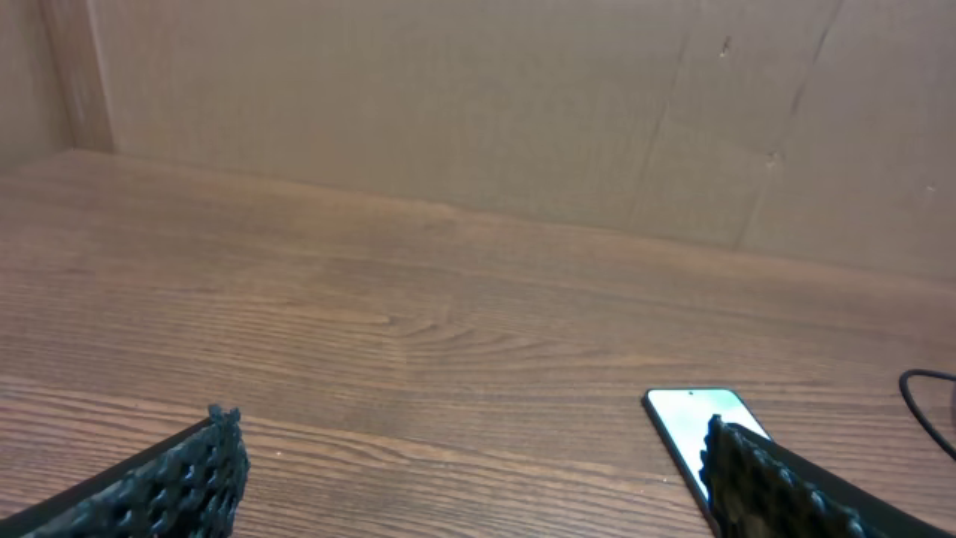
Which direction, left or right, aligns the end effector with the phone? right
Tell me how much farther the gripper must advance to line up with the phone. 19.4 centimeters
